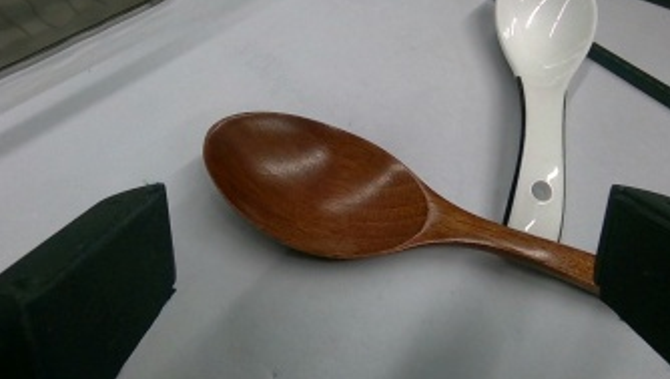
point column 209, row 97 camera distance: 156 mm.
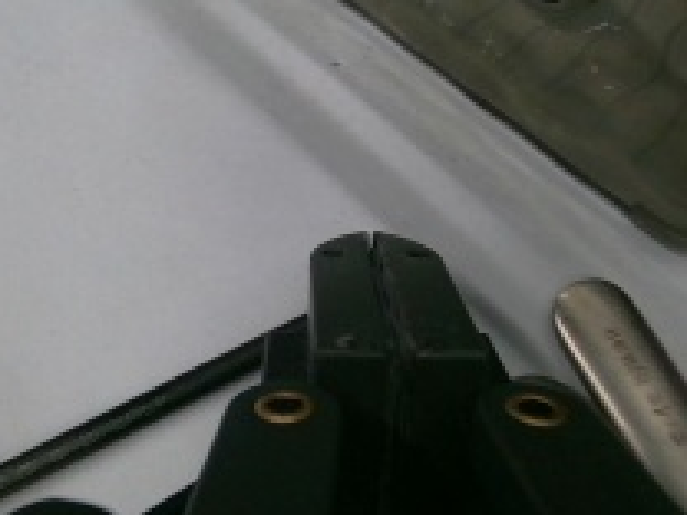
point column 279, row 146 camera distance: 130 mm.
